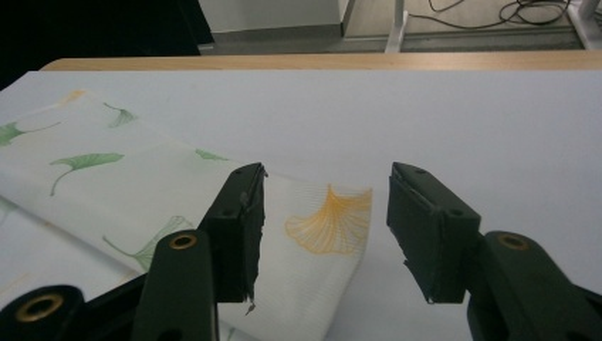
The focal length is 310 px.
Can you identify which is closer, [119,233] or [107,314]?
[107,314]

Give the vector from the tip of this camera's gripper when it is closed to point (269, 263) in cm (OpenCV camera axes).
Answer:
(-2.8, 4.9, 7.3)

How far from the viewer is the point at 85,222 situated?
23.3 cm

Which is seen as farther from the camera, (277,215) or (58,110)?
(58,110)

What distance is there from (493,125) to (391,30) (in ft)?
4.979

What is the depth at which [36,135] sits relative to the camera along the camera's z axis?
0.323 m

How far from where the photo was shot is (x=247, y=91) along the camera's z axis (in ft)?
1.015

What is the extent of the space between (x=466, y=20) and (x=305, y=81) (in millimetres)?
1639

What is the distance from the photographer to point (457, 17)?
1578mm

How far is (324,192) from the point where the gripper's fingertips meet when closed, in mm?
104

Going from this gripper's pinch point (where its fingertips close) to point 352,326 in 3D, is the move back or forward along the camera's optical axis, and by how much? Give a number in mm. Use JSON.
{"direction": "forward", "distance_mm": 44}

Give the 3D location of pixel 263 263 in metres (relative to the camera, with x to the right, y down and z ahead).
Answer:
(-0.022, 0.056, 0.186)

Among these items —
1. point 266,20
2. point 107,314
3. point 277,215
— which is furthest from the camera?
point 266,20

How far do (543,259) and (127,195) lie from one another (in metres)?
0.262

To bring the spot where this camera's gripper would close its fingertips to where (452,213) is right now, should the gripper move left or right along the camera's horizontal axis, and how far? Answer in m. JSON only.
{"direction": "right", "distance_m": 0.026}

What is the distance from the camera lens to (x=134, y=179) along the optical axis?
256 millimetres

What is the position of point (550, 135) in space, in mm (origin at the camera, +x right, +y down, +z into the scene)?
(182, -25, 224)

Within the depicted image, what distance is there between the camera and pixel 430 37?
4.887ft

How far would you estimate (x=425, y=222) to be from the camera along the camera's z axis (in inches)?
3.05

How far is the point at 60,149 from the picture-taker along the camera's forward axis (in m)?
0.299

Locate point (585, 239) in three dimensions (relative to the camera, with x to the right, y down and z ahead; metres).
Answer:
(0.160, 0.039, 0.172)

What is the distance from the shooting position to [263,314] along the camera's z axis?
16.6cm

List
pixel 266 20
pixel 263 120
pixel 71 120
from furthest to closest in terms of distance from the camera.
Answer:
pixel 266 20
pixel 71 120
pixel 263 120

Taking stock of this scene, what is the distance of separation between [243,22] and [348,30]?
0.626 metres

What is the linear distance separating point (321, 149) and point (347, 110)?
0.164 ft

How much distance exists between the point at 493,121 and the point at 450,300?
21.1cm

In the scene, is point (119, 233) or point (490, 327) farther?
point (119, 233)
